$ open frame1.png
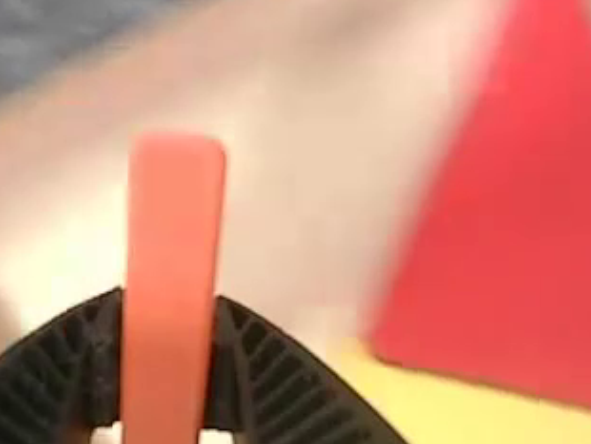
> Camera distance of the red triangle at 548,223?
The depth is 0.142 meters.
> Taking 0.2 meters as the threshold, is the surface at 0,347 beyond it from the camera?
no
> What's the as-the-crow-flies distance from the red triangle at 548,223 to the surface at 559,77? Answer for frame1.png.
Approximately 0.023 meters.
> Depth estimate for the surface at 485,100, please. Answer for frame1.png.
Close to 0.136 meters.
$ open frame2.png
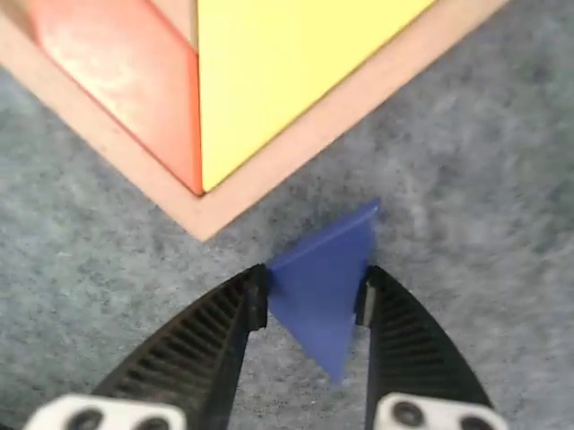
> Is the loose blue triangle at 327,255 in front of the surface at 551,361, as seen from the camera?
yes
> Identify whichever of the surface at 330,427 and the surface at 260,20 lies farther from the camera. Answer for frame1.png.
Looks like the surface at 260,20.
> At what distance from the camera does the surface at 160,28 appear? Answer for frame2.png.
Approximately 0.089 meters.
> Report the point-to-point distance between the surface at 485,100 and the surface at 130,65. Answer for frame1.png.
About 0.054 meters apart.
